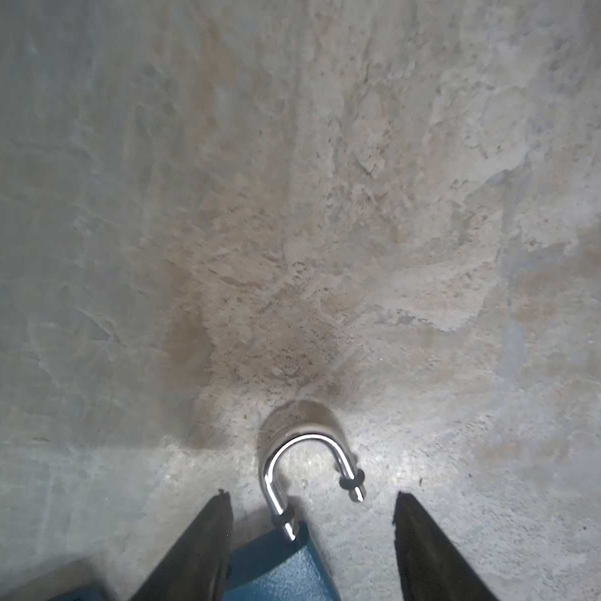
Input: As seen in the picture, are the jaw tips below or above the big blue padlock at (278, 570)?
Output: Above
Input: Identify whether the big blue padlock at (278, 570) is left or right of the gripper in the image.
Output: Left
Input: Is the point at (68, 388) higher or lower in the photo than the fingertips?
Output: Higher
